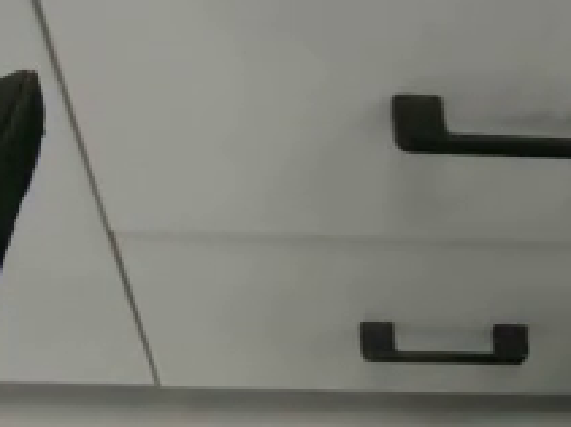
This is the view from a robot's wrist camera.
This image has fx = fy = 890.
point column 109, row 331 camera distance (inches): 21.5
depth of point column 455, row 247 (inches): 17.5
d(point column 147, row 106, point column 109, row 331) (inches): 8.5
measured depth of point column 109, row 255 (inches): 18.6
